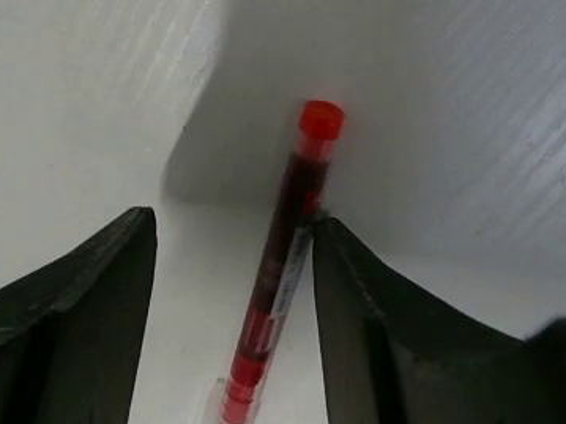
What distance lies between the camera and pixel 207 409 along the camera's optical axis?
19.9 centimetres

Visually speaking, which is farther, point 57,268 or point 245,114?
point 245,114

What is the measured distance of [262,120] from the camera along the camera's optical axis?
0.465 ft

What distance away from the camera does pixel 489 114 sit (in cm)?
13.0

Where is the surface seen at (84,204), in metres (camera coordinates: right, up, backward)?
(-0.054, 0.002, -0.166)

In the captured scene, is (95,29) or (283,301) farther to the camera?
(283,301)

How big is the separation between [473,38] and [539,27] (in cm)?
1.2

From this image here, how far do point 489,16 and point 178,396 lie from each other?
145mm

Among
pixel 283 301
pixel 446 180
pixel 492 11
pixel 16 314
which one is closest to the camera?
pixel 16 314

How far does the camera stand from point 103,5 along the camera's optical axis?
13.5 centimetres

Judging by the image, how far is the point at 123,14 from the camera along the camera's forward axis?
0.442 feet

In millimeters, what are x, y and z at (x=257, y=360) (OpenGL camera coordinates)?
(-7, -41, -179)

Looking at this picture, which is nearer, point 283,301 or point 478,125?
point 478,125

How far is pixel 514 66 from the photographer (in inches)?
4.86

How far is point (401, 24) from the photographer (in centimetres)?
12.4

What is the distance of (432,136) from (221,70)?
1.92 inches

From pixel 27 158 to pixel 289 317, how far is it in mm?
83

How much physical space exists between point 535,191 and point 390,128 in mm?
34

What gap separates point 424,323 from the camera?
8.4 centimetres

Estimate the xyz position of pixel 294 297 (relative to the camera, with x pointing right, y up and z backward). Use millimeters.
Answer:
(3, -22, -167)

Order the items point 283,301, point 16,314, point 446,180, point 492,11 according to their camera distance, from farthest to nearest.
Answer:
point 283,301, point 446,180, point 492,11, point 16,314

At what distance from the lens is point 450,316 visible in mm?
88

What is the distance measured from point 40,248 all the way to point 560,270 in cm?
13.8
